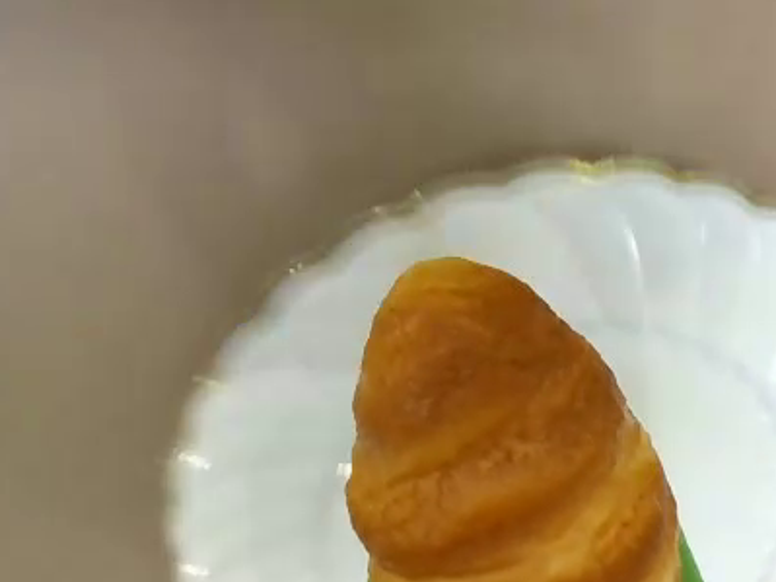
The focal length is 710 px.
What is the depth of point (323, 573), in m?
0.191
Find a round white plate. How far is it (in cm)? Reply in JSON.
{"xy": [751, 351], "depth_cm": 17.1}
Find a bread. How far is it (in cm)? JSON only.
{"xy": [512, 507], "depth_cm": 9.5}
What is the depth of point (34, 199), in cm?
14.1
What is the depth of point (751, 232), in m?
0.151
